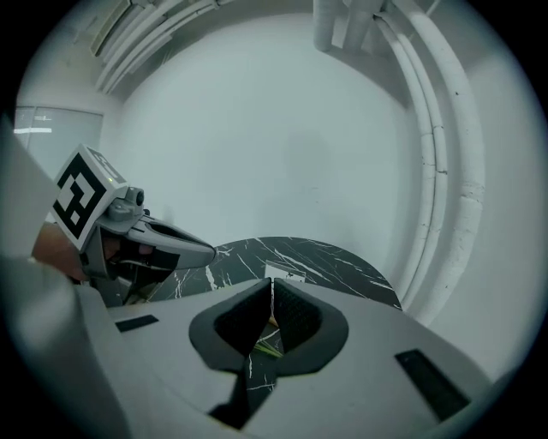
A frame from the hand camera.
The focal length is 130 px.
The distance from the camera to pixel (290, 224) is 75.4 centimetres.
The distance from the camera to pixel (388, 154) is 54.0 centimetres.
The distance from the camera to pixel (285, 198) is 73.0 centimetres.
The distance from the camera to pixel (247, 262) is 51.5 centimetres.
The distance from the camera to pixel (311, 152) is 64.4 centimetres.
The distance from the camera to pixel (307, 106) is 58.6 centimetres.
